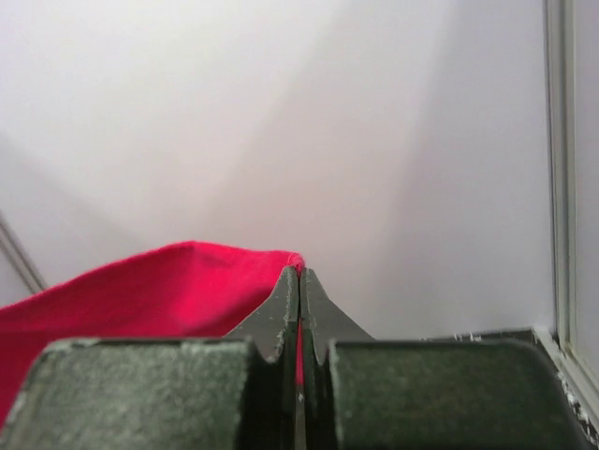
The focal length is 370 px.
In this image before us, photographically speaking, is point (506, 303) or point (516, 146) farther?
point (506, 303)

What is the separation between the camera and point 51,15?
649mm

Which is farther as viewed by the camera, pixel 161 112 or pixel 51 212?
pixel 51 212

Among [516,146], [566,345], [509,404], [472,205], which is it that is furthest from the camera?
[566,345]

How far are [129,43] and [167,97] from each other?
4.27 inches

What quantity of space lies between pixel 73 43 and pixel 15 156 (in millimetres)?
298

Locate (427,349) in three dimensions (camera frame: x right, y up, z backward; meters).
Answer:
(0.012, -0.011, -0.034)

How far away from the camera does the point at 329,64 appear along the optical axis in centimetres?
62.4

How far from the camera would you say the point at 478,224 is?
706mm

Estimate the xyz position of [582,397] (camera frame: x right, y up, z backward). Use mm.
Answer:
(475, -285, -617)

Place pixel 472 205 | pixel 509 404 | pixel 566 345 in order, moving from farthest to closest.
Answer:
1. pixel 566 345
2. pixel 472 205
3. pixel 509 404

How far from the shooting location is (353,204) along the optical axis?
2.384ft

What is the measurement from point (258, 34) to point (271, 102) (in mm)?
113

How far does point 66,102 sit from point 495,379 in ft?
2.885

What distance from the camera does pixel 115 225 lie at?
828mm

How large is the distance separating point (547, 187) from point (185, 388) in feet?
2.552

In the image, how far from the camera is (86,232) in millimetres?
848

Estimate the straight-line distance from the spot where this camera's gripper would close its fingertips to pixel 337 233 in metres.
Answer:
0.614

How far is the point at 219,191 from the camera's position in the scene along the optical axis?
29.72 inches

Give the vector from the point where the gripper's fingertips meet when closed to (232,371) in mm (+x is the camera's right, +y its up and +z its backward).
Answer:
(-5, 6, 115)

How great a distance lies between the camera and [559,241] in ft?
2.221

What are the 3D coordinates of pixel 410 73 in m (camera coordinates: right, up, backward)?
(0.180, 0.261, -0.612)

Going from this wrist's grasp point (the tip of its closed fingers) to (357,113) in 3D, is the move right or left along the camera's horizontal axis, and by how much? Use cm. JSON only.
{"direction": "right", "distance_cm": 9.8}

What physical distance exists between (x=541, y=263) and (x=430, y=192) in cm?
27.2

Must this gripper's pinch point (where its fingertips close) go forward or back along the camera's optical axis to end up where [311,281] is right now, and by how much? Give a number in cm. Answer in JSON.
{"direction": "back", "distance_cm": 2.1}

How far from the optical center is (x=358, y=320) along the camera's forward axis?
0.850 m

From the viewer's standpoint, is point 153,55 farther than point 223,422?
Yes
